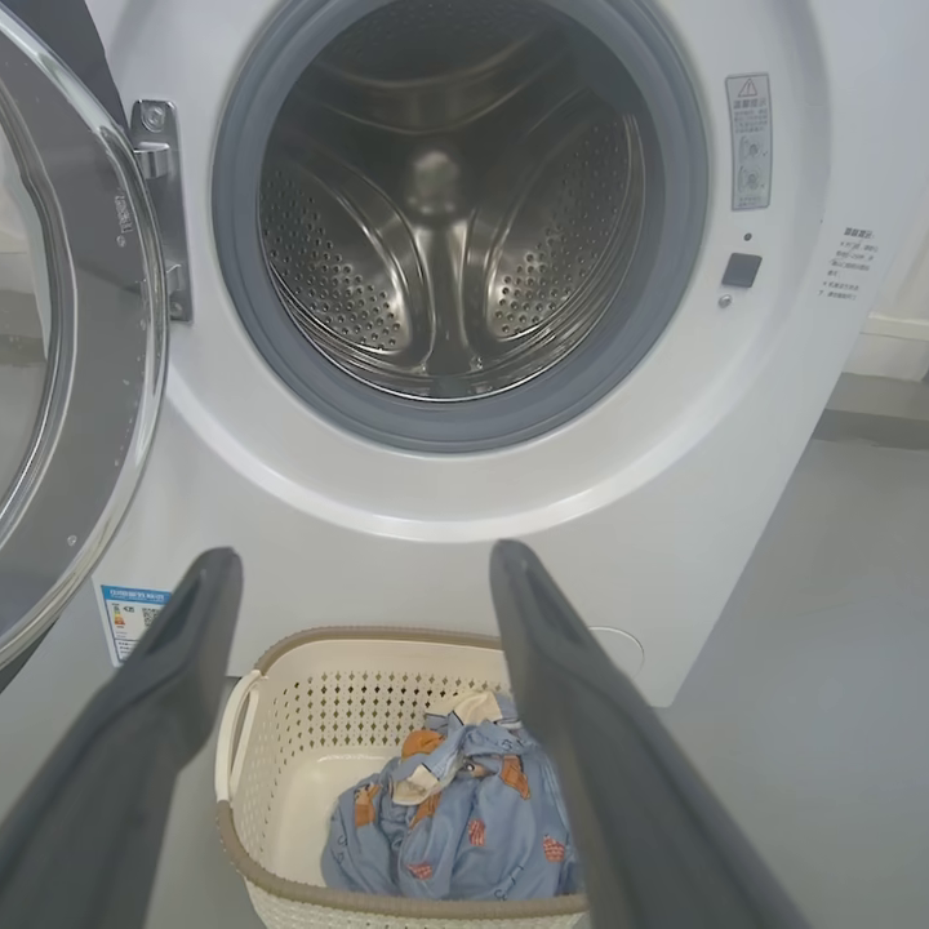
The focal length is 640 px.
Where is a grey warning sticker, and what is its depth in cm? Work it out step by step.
Location: (747, 85)
Opposite edges: (748, 75), (754, 208)
Apparent size = √((754 - 748)² + (208 - 75)²) = 133 px
Actual size ≈ 7.9 cm
Depth = focal length · actual size / apparent size = 640 · 7.9 / 133 = 38.0 cm
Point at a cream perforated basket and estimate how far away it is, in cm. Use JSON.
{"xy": [323, 711], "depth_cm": 57.0}
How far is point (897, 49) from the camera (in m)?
0.350
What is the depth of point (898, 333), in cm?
125.0
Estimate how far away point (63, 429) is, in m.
0.335
